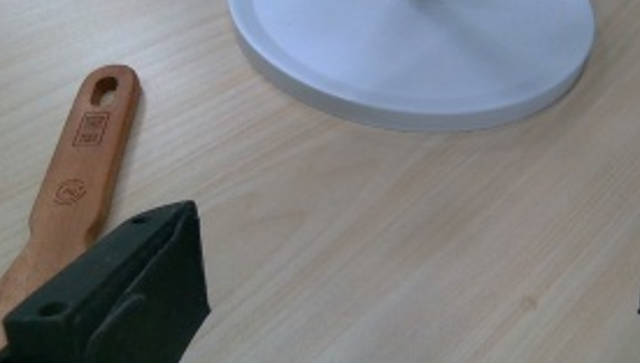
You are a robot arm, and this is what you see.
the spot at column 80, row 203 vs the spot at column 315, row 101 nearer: the spot at column 80, row 203
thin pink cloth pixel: thin pink cloth not visible
